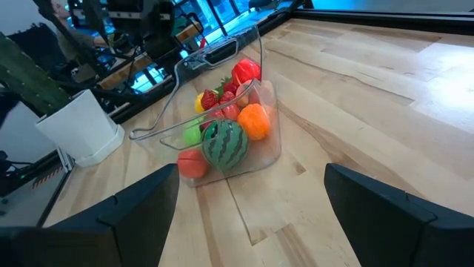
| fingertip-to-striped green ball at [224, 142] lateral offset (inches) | left by 1.0 |
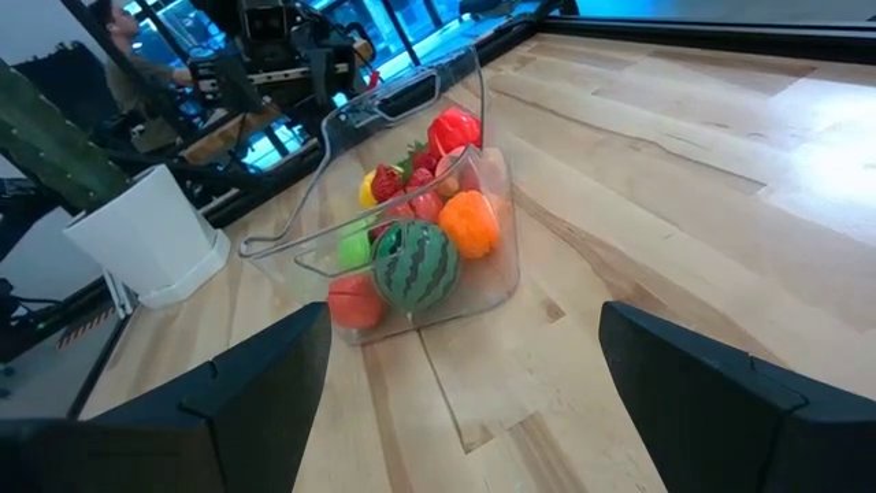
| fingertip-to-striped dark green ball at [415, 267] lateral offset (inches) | left by 1.0 |
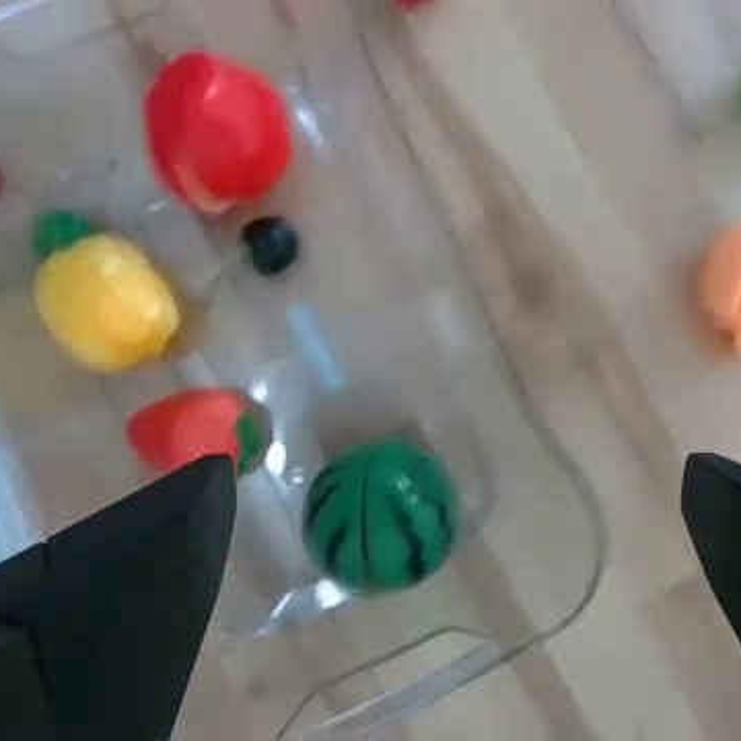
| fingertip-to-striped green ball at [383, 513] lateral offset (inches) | left by 0.9 |
